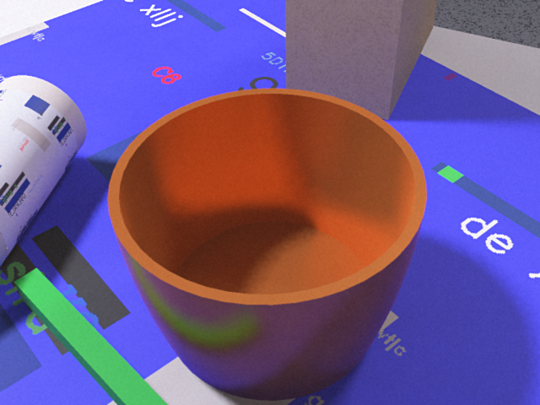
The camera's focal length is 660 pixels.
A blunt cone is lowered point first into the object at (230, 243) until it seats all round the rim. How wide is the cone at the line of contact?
0.126 m
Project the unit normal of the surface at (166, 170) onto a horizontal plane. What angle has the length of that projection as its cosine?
5°
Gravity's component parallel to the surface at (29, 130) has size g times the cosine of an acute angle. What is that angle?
49°
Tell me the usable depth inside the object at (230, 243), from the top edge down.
0.081 m
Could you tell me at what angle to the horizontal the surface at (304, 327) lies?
86°
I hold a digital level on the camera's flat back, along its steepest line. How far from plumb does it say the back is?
44°
